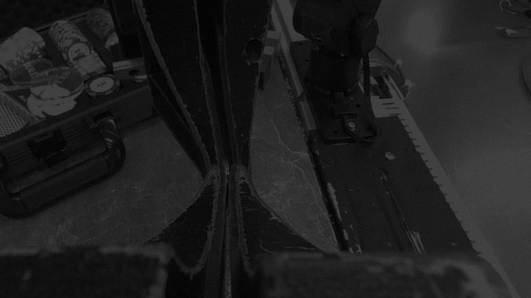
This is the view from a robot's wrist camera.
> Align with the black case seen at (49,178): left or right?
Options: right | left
left
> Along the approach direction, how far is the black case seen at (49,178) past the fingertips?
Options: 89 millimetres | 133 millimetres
133 millimetres
